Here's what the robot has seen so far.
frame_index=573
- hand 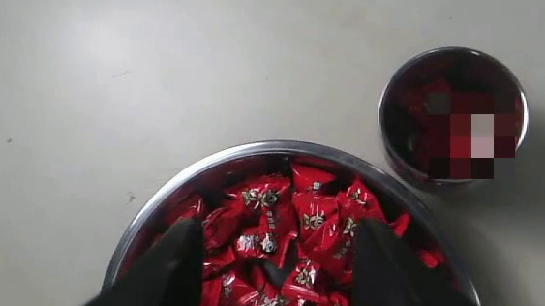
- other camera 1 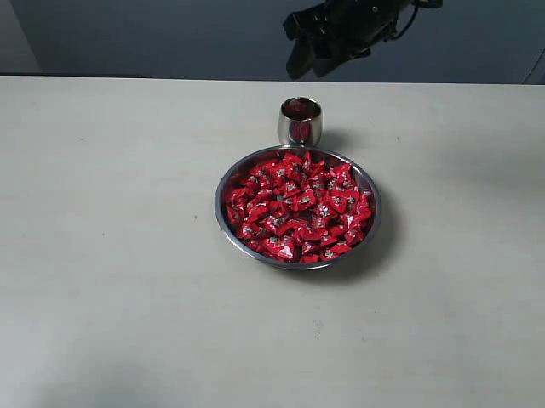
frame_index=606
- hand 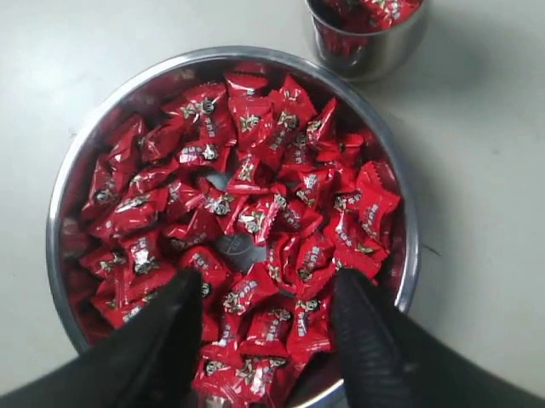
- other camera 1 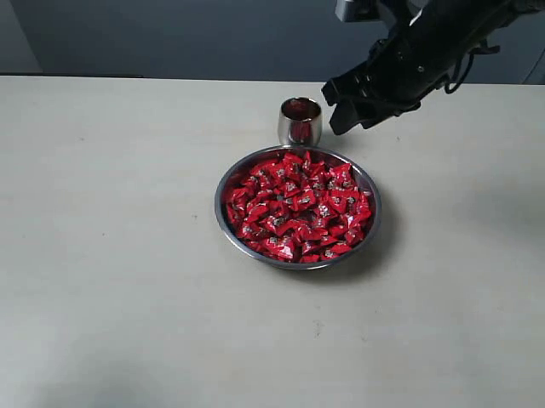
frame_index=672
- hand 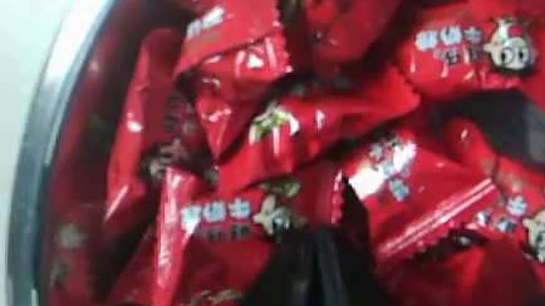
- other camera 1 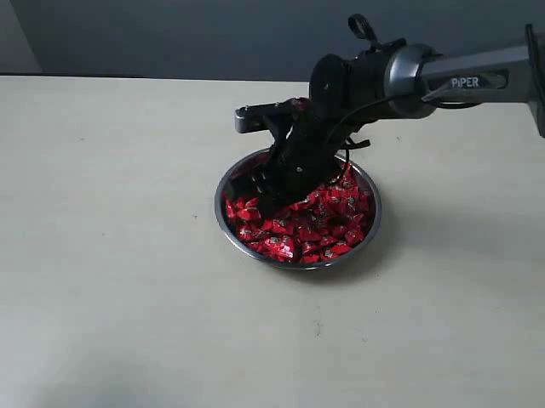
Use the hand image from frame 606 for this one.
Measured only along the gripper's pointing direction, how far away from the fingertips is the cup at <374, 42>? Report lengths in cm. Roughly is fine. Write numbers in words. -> Thirteen centimetres.
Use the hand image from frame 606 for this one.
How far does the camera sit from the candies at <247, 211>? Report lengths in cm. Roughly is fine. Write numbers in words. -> Twenty-seven centimetres.
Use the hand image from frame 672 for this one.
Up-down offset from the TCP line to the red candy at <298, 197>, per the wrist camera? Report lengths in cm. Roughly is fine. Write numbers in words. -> Up: one centimetre.
